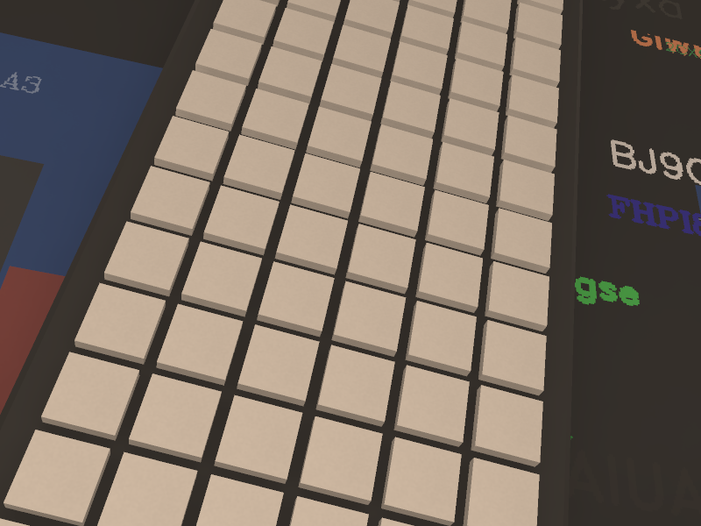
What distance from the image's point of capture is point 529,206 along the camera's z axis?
0.237 m

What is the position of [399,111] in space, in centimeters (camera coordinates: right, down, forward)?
(1.5, -4.5, 24.7)

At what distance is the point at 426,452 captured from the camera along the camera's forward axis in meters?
0.189

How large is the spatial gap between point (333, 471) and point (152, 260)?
0.221ft

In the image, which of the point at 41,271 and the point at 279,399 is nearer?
the point at 279,399

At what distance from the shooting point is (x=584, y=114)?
289mm

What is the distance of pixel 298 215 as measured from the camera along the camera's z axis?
0.218 meters

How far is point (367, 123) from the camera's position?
0.242 meters

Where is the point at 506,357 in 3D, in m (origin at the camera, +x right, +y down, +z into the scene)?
(0.039, 0.024, 0.207)

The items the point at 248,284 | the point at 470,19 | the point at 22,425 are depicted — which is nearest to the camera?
the point at 22,425

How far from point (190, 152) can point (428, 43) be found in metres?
0.092

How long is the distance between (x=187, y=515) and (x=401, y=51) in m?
0.158

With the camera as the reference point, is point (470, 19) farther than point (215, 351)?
Yes

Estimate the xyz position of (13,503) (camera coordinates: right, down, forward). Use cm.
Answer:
(-6.7, 4.8, 16.4)

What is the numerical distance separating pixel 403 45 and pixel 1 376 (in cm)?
15.5

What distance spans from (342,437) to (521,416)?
0.045 metres

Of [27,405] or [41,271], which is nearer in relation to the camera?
[27,405]

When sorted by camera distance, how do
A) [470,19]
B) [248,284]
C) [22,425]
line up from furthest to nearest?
[470,19] → [248,284] → [22,425]

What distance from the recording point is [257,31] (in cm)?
25.3

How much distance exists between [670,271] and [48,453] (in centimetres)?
18.8

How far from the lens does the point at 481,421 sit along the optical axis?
0.196 m

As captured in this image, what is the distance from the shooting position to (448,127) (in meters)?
0.248

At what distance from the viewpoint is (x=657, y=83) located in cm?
30.7
